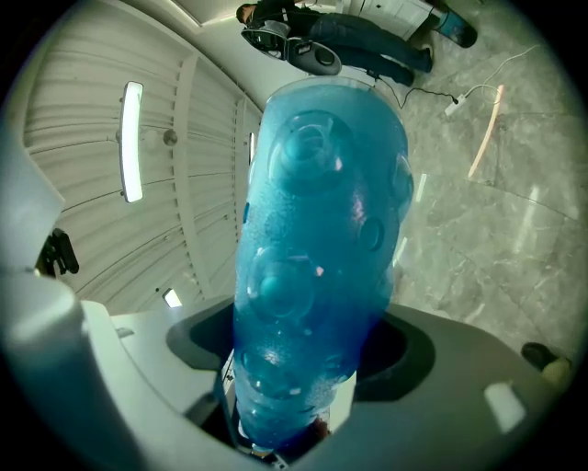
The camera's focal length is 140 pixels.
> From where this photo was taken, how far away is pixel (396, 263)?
85.3 centimetres
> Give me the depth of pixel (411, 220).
79.2 centimetres
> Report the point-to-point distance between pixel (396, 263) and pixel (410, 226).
27.6 centimetres
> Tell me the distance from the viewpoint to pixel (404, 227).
84.3 centimetres
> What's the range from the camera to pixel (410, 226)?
79.3 centimetres
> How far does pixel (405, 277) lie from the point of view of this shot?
74.8 centimetres
